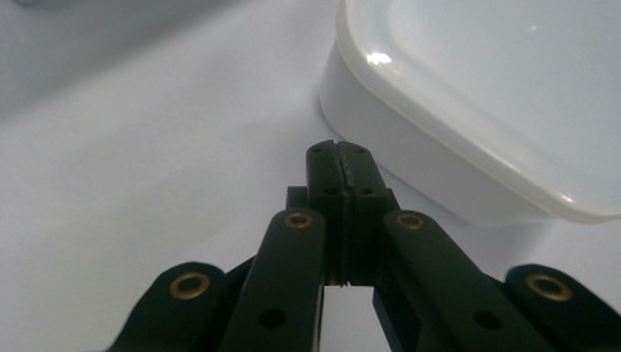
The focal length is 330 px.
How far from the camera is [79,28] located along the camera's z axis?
156 mm

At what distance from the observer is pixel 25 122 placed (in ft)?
0.463

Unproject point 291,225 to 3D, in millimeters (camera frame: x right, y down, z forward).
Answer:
(-4, 11, 77)

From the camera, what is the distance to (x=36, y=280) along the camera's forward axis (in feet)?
0.416

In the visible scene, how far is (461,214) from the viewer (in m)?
0.162

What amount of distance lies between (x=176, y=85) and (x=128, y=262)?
8.2cm

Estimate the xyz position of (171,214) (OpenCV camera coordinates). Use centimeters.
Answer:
(-5.9, 1.6, 14.2)

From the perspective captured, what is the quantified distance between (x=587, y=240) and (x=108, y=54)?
0.261m

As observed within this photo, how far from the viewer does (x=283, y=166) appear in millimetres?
157

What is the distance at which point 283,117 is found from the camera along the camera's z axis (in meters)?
0.164

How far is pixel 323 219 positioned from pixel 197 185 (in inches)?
3.42

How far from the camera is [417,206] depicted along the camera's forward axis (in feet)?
0.535

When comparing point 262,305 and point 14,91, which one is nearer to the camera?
point 262,305

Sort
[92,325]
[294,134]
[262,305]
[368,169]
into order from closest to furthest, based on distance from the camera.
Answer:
[262,305]
[368,169]
[92,325]
[294,134]

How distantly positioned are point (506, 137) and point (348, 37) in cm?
6.3

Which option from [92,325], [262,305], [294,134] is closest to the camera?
[262,305]

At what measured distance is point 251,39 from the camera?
0.563ft

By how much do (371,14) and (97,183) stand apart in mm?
127

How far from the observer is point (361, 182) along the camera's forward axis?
0.092m

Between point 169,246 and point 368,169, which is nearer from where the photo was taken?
point 368,169

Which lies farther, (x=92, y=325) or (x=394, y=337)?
(x=92, y=325)

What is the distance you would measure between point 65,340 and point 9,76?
0.114 m

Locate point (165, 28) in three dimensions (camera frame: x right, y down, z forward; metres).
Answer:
(-0.072, -0.073, 0.164)
